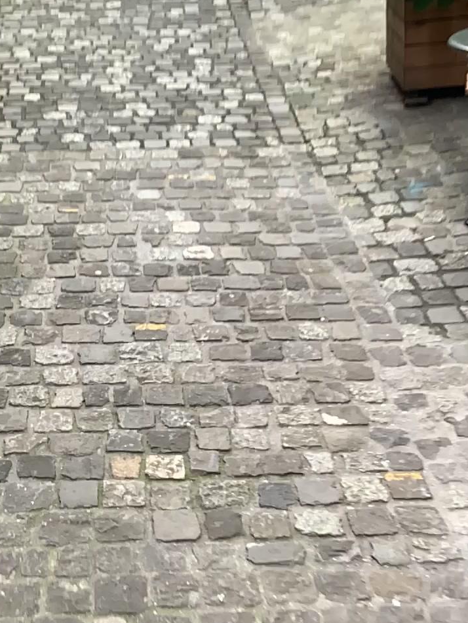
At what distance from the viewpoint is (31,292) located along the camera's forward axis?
3037mm

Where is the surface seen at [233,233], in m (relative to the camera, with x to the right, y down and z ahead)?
(0.00, -0.26, 3.45)

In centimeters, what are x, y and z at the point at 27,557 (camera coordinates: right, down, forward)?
(-41, 49, 207)

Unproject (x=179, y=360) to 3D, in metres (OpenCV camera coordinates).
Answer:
(-0.14, 0.13, 2.73)

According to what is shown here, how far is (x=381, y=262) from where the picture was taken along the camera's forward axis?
3.27m

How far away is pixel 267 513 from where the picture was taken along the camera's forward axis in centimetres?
222

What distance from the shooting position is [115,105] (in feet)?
15.1

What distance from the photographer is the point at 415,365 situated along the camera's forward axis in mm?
2753

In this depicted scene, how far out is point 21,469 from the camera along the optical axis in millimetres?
2319

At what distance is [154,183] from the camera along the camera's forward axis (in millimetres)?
3811

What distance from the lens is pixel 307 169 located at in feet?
13.0

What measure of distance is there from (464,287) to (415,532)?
111cm

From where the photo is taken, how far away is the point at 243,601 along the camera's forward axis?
1995 mm
